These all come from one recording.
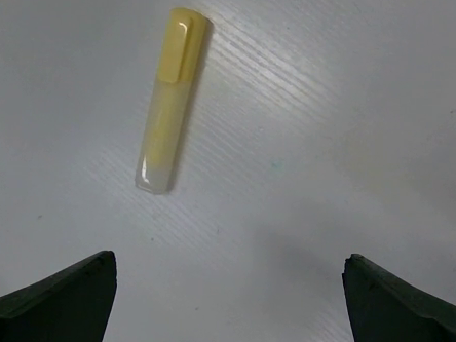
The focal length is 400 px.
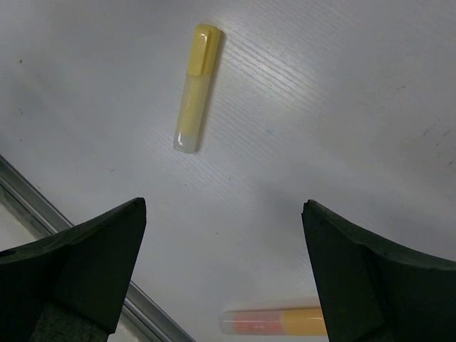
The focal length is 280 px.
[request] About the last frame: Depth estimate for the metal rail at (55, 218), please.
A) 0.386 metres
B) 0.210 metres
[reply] A)
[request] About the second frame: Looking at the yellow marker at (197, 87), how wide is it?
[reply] 0.021 metres
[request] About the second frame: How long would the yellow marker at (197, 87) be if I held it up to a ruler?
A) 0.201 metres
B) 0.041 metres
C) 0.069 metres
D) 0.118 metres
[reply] D)
